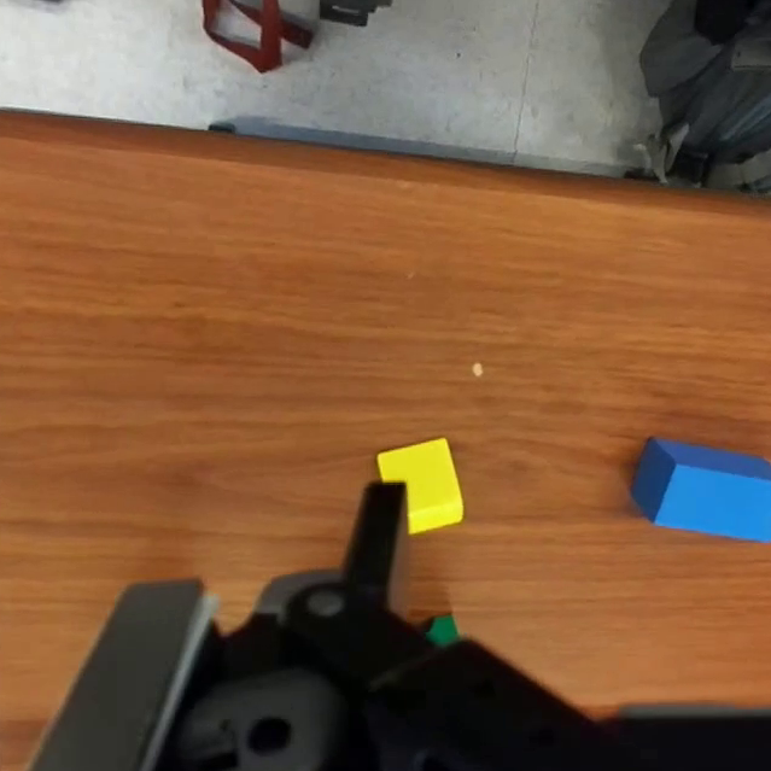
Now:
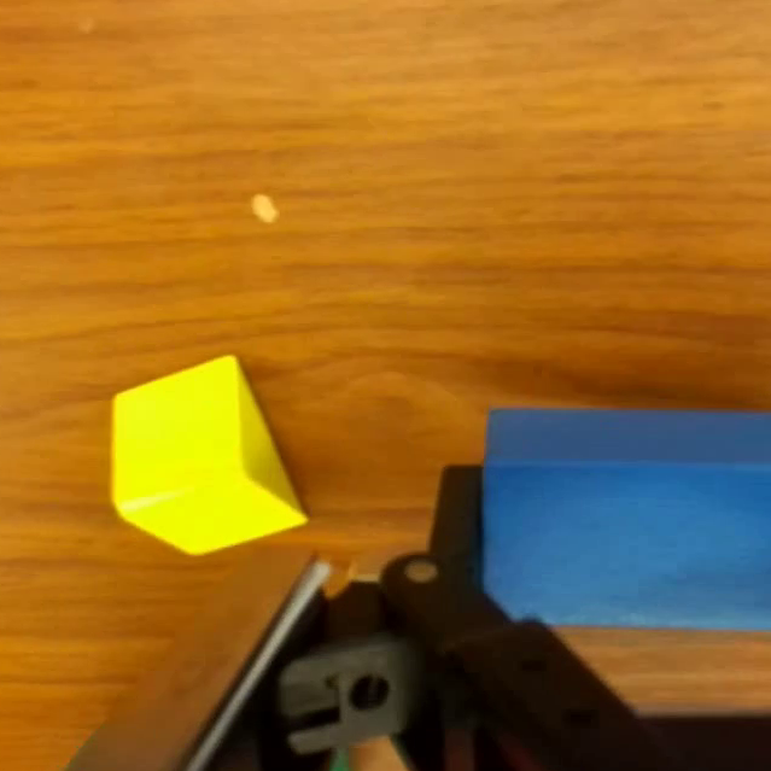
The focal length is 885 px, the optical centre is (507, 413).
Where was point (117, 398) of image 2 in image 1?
[380, 455]
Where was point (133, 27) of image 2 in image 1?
[432, 280]
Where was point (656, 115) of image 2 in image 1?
[661, 347]
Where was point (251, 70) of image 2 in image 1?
[486, 307]
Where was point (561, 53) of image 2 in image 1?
[627, 317]
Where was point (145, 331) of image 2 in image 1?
[401, 422]
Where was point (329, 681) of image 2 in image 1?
on the gripper
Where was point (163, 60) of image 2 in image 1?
[443, 297]
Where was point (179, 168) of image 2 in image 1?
[439, 347]
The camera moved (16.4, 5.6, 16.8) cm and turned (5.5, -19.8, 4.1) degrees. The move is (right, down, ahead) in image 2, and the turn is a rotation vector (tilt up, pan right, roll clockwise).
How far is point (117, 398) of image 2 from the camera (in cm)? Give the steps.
In image 1: (380, 455)
Lens distortion: small
Without the rotation = (380, 455) rotated by (-5.5, 19.8, -4.1) degrees = (696, 541)
Disparity in x = 696 − 117 = 579 px
Pixels from centre = 696 − 507 = 189 px
Depth = (focal length × move right − pixels from centre × move ahead) / disparity = (885 × 16.4 − 189 × 16.8) / 579 = (14514 − 3175.2) / 579 = 11338.8 / 579 = 19.6 cm
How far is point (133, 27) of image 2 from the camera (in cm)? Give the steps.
In image 1: (432, 280)
Lens distortion: small
Without the rotation = (432, 280) rotated by (-5.5, 19.8, -4.1) degrees = (736, 359)
Disparity in x = 736 − 133 = 603 px
Pixels from centre = 736 − 507 = 229 px
Depth = (focal length × move right − pixels from centre × move ahead) / disparity = (885 × 16.4 − 229 × 16.8) / 603 = (14514 − 3847.2) / 603 = 10666.8 / 603 = 17.7 cm
